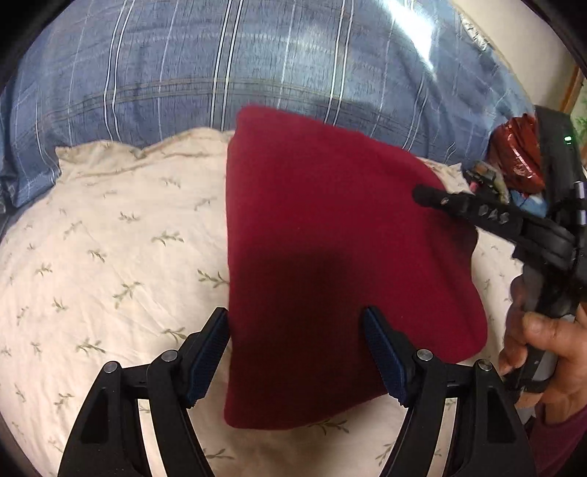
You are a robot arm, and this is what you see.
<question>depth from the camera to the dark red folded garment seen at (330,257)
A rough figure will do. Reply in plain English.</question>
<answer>The z-distance from the camera to the dark red folded garment seen at (330,257) is 129 mm.</answer>
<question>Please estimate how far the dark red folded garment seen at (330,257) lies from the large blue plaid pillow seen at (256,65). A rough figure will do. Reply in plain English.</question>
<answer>A straight line from the dark red folded garment seen at (330,257) to the large blue plaid pillow seen at (256,65) would be 256 mm long.</answer>
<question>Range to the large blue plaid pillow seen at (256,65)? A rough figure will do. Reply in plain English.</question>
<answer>In camera coordinates, the large blue plaid pillow seen at (256,65) has a depth of 209 mm.</answer>
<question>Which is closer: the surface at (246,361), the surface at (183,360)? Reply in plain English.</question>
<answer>In this photo, of the surface at (246,361) and the surface at (183,360), the one closer to the camera is the surface at (183,360).</answer>
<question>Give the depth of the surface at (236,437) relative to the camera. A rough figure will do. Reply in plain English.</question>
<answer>The depth of the surface at (236,437) is 91 mm.</answer>
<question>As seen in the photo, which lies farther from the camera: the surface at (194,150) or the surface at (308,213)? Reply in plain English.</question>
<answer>From the camera's viewpoint, the farther of the surface at (194,150) and the surface at (308,213) is the surface at (194,150).</answer>
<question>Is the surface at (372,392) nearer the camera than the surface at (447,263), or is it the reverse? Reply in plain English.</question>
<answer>The nearer to the camera, of the surface at (372,392) and the surface at (447,263), is the surface at (372,392).</answer>
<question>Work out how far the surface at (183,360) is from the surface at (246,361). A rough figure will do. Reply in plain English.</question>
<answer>The distance of the surface at (183,360) from the surface at (246,361) is about 37 mm.</answer>
